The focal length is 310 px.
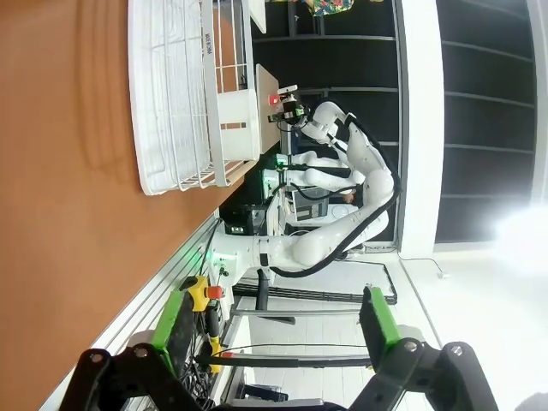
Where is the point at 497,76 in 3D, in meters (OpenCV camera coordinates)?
(3.628, -2.164, 3.733)

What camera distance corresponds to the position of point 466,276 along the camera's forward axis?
12.703 ft

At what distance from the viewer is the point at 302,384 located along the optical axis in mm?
2513

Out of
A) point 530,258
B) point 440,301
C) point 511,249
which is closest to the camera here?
point 440,301

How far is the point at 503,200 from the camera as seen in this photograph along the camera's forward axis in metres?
4.292

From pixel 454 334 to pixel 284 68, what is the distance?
4.513m

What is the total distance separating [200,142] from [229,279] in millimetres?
537

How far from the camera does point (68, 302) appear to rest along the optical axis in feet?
0.923

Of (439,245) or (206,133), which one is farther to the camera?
(439,245)

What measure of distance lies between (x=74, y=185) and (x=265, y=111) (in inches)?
73.91

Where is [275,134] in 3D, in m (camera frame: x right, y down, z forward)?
(0.017, -0.627, 2.487)

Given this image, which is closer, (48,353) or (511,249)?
(48,353)

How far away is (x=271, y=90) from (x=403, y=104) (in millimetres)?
2896

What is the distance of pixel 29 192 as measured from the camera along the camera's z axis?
0.235 metres

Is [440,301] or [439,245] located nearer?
[440,301]

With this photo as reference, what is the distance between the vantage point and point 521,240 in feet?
13.191

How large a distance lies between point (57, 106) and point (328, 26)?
16.670 ft

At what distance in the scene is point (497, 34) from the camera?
11.546ft

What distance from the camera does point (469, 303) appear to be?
332.9 centimetres

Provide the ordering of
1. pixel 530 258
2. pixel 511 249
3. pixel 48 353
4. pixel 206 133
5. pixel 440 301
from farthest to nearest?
pixel 511 249 → pixel 530 258 → pixel 440 301 → pixel 206 133 → pixel 48 353

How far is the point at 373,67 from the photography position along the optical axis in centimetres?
432.0

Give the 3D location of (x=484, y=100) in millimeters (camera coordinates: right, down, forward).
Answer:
(3348, -1747, 3906)

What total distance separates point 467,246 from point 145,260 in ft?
17.965
